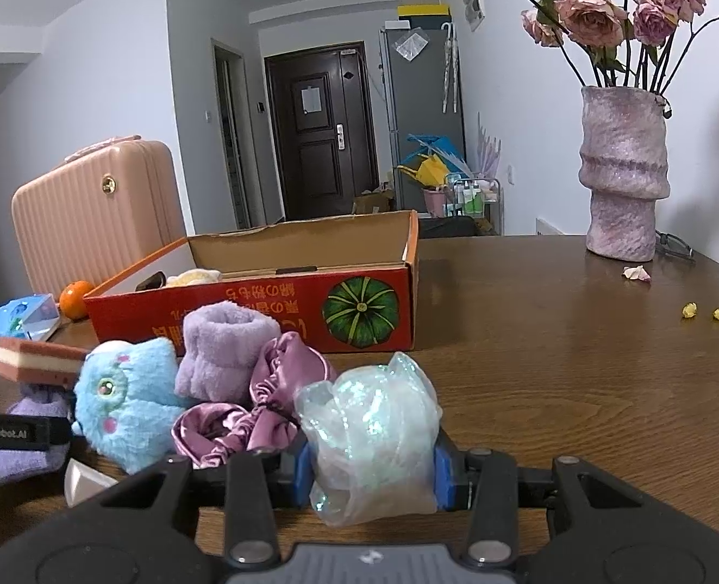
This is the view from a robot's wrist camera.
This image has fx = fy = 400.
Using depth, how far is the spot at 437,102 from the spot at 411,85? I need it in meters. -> 0.23
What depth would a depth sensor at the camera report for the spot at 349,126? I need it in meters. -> 4.45
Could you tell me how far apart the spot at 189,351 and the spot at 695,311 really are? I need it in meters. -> 0.45
